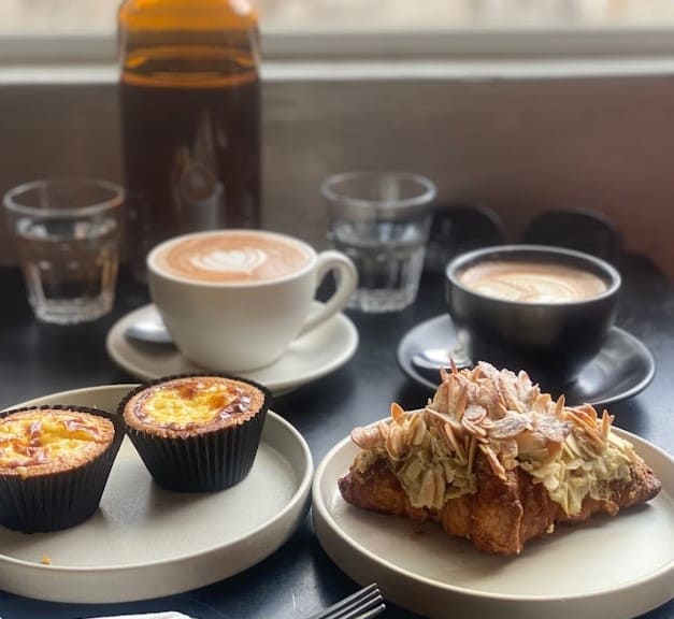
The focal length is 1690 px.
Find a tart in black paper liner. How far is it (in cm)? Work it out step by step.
Pixel: (197, 442)
Endpoints: (133, 444), (259, 438)
Size in pixels = sqrt((259 - 133)**2 + (444 - 438)**2) = 126 px
True size ~ 6.3 cm
Distance = focal length * true size / size in pixels = 1690 * 6.3 / 126 = 84.5 cm
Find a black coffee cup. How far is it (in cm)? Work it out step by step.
Pixel: (531, 318)
Endpoints: (447, 301), (613, 320)
Size in pixels = sqrt((613 - 447)**2 + (320 - 301)**2) = 167 px
True size ~ 9.2 cm
Distance = focal length * true size / size in pixels = 1690 * 9.2 / 167 = 93.1 cm
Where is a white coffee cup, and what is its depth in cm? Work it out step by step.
Pixel: (242, 294)
Endpoints: (152, 299), (356, 284)
Size in pixels = sqrt((356 - 152)**2 + (299 - 284)**2) = 205 px
True size ~ 11.9 cm
Distance = focal length * true size / size in pixels = 1690 * 11.9 / 205 = 98.1 cm
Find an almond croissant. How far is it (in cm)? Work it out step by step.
Pixel: (496, 462)
Endpoints: (356, 458), (650, 471)
Size in pixels = sqrt((650 - 356)**2 + (471 - 458)**2) = 294 px
True size ~ 14.1 cm
Distance = focal length * true size / size in pixels = 1690 * 14.1 / 294 = 81.1 cm
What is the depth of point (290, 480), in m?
0.853
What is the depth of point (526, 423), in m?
0.798
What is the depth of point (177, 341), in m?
0.985
